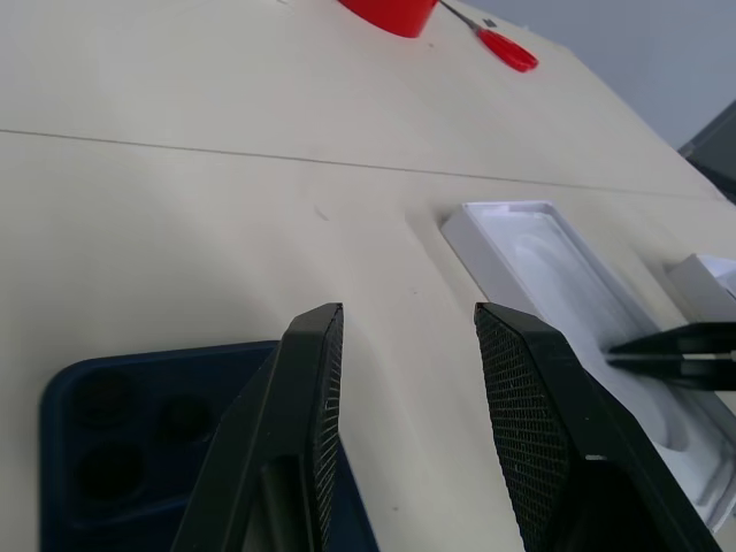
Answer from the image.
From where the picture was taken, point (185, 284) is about 153 mm away.
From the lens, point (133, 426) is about 109 mm away.
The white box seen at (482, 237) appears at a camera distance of 227 mm.
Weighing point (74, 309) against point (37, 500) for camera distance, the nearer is point (37, 500).
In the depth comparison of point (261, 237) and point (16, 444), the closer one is point (16, 444).
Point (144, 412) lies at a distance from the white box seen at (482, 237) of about 169 mm.
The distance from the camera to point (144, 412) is 112 mm.
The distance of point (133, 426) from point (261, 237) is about 92 mm.
